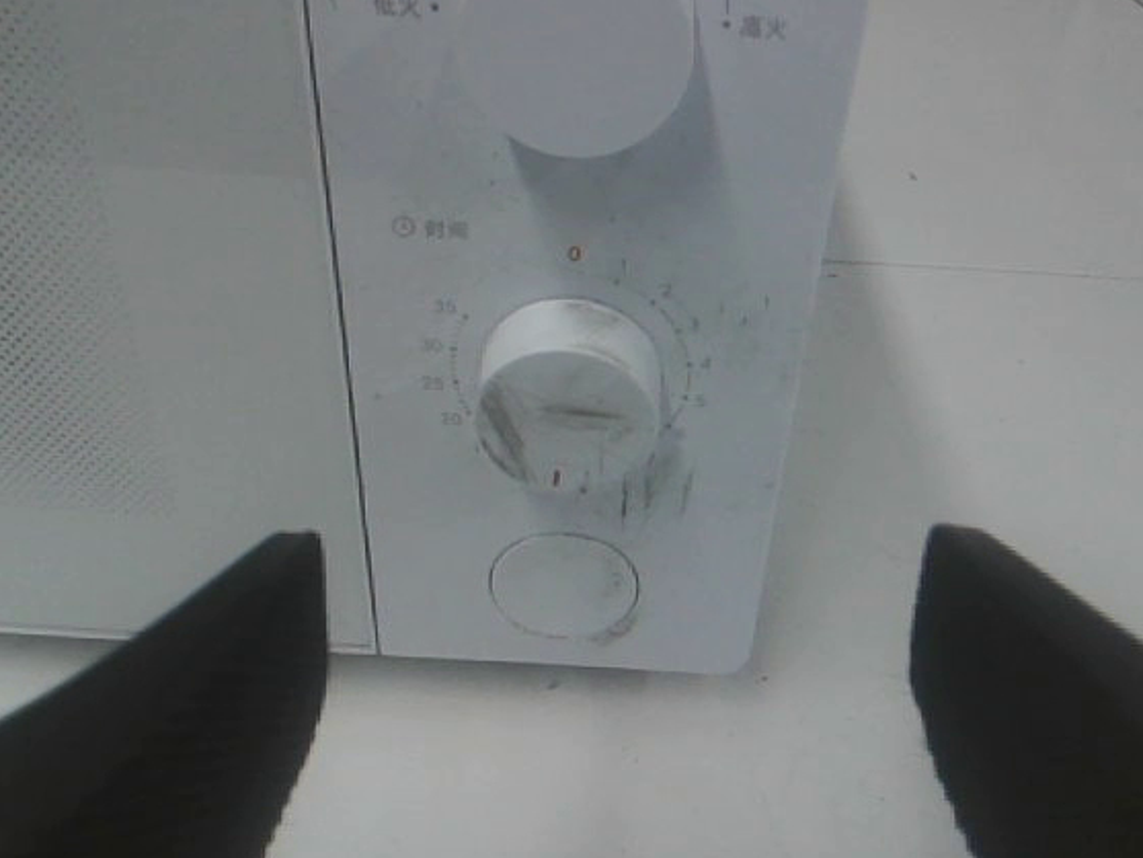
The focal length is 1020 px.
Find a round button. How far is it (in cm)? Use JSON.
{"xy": [563, 586], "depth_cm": 24.6}
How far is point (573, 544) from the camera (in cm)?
23.8
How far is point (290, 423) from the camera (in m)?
0.223
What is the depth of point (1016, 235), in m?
0.517
